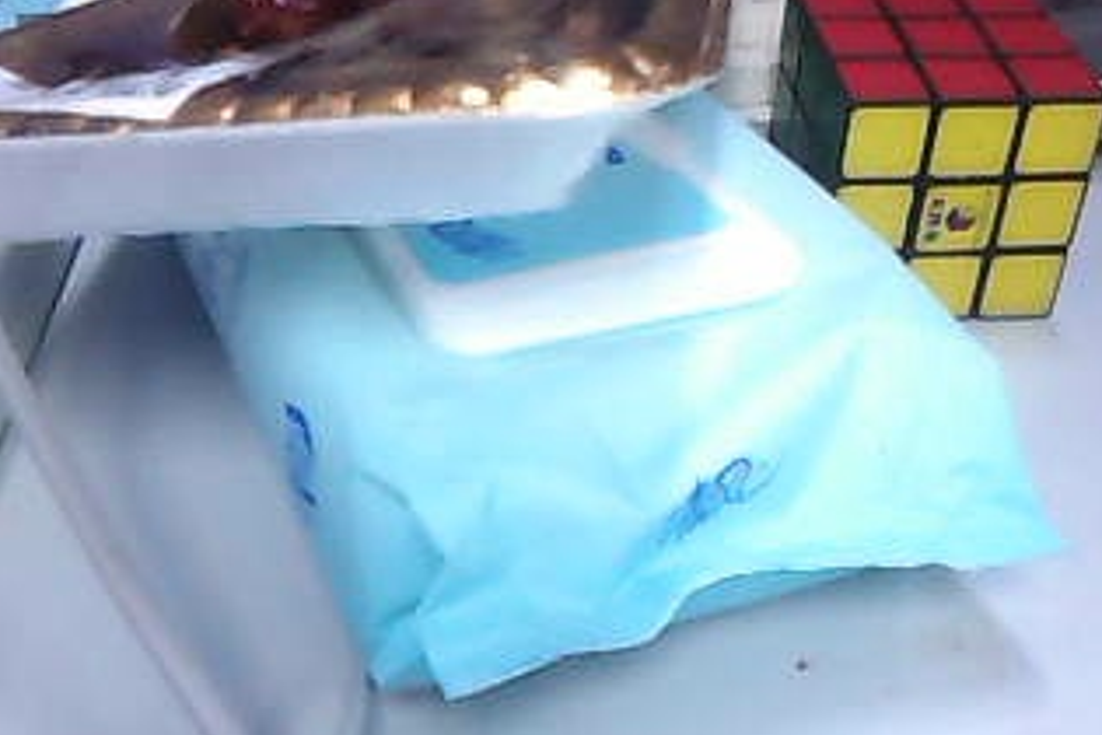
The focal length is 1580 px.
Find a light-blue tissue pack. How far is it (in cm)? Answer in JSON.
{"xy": [523, 509], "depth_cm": 24.5}
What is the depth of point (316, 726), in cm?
26.0
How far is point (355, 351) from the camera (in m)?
0.27
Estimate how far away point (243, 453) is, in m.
0.31
